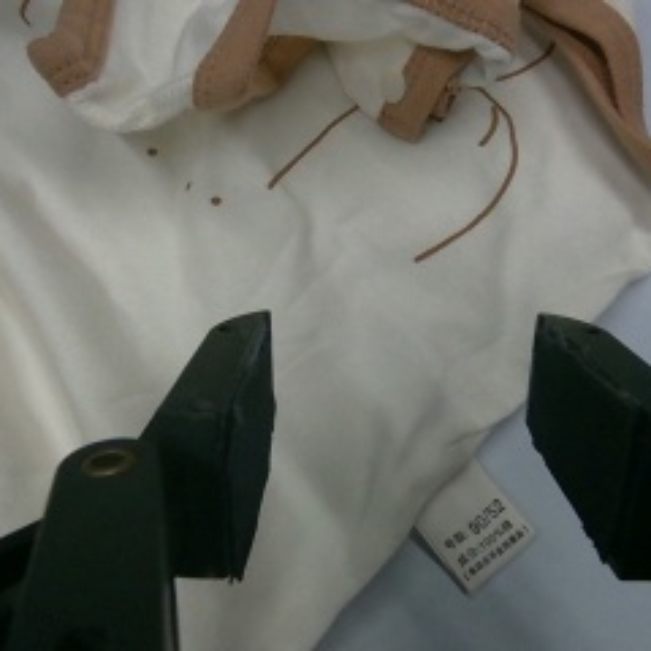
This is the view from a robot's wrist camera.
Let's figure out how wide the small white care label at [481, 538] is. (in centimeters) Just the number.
2.1
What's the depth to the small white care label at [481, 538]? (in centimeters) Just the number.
12.6
